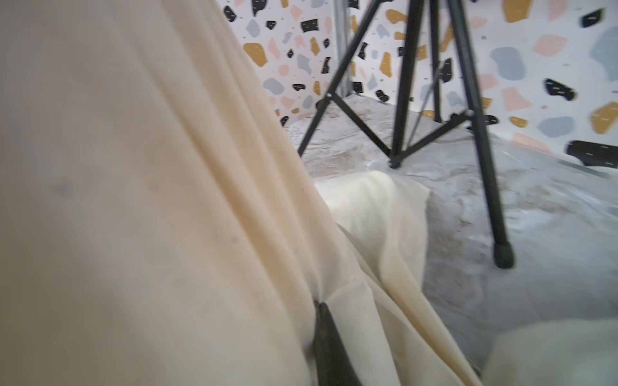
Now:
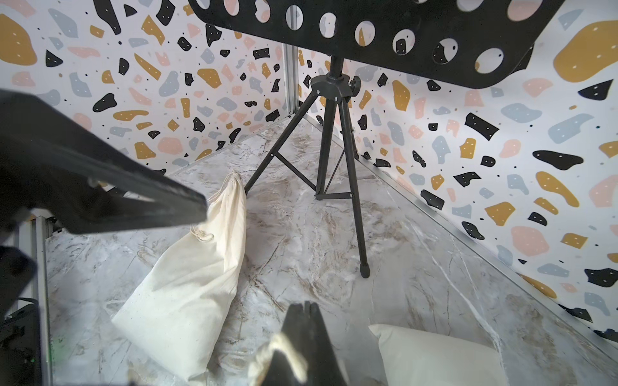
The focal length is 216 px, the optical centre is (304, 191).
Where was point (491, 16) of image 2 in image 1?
out of view
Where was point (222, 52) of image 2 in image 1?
[268, 24]
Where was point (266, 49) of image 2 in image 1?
[315, 21]
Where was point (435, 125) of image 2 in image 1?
[594, 16]
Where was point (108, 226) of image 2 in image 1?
moved
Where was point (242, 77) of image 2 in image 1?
[290, 54]
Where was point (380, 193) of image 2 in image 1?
hidden
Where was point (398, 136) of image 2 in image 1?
[514, 66]
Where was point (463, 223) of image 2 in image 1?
out of view
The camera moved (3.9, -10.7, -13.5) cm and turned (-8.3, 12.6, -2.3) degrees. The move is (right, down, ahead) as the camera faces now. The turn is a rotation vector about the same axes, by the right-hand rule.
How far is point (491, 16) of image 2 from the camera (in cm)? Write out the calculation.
Match in image 1: out of view, so can't triangulate
Estimated depth ≈ 19.8 cm
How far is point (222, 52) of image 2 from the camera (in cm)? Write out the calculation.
Match in image 1: (268, 24)
Lens distortion: small, but non-square pixels can throw off triangulation
Estimated depth ≈ 55.8 cm
